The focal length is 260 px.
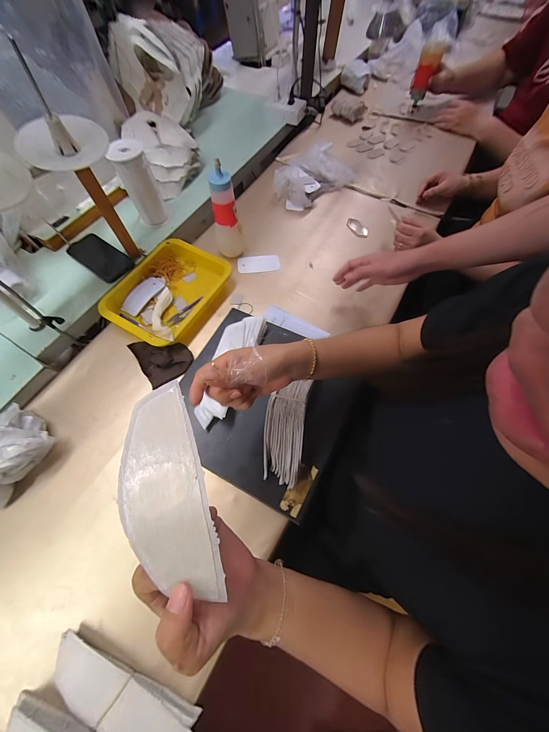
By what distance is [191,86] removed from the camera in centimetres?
71.6

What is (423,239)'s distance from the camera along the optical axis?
0.608m

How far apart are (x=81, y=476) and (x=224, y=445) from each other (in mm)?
252

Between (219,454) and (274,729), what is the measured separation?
1.126 m

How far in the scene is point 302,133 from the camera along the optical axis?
86.3 cm

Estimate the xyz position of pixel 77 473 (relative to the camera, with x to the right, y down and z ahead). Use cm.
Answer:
(-34.2, 18.7, 44.6)

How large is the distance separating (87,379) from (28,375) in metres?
0.096

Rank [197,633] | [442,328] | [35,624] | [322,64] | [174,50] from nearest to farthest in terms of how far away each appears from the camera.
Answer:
1. [197,633]
2. [442,328]
3. [35,624]
4. [174,50]
5. [322,64]

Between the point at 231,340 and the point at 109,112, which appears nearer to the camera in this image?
the point at 231,340

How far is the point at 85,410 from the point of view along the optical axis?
499mm

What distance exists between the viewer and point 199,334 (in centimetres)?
56.4

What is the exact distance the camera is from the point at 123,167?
1.793 ft

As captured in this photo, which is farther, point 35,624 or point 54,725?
point 35,624

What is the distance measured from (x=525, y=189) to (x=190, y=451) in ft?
2.565

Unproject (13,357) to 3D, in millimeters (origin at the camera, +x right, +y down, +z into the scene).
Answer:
(-512, -15, 506)

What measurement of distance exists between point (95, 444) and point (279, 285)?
19.37 inches

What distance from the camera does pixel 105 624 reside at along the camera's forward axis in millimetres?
364

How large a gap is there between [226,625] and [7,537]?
0.444m

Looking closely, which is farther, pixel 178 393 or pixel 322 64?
pixel 322 64

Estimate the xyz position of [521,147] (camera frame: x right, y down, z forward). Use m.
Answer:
(0.547, -0.485, 0.593)

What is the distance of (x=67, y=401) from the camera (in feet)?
1.644

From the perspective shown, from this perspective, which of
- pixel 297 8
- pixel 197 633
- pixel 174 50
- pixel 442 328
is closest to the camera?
pixel 197 633

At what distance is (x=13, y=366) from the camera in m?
0.496
